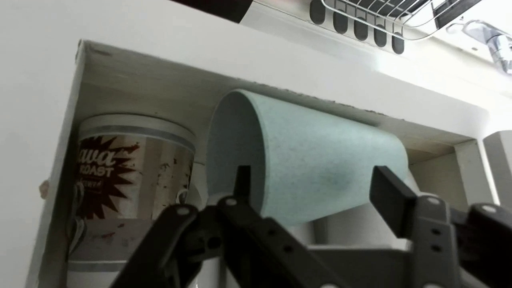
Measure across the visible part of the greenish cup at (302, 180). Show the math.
Actual span: about 7.3 cm
Edge pixels: (290, 226), (322, 112)
Span in the image = sqrt((322 - 290)^2 + (226 - 112)^2) = 118 px
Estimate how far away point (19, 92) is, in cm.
11.4
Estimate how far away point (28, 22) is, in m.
0.12
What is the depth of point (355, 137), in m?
0.18
